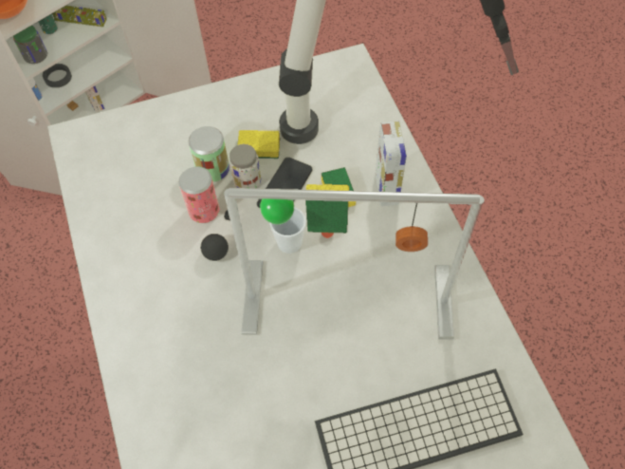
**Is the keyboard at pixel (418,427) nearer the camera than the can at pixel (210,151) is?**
Yes

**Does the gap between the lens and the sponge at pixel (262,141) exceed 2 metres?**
No

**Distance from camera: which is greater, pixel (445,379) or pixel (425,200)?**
Pixel (445,379)

